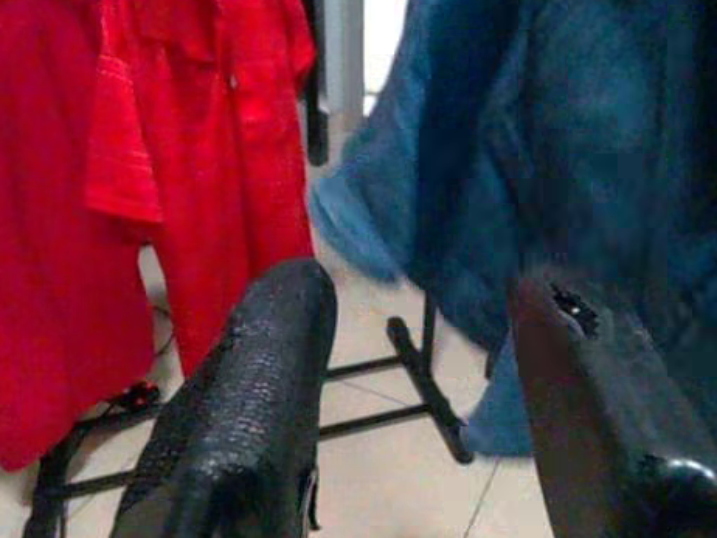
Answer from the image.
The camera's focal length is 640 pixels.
The camera is separated from the spot at pixel (415, 348) by 125.6 centimetres.
Along the camera's viewing axis, the spot at pixel (132, 53) is 66.5 centimetres out.
Looking at the spot at pixel (0, 203) and the spot at pixel (93, 303), the camera sits closer to the spot at pixel (0, 203).
The spot at pixel (14, 126) and the spot at pixel (415, 348) are 80.3 centimetres apart.
The z-distance from the camera to the spot at pixel (171, 169) is 73.7 centimetres.
Seen from the camera, the spot at pixel (148, 196) lies at a depth of 71.6 centimetres.
Seen from the camera, the spot at pixel (14, 126) lies at a depth of 74.3 centimetres.
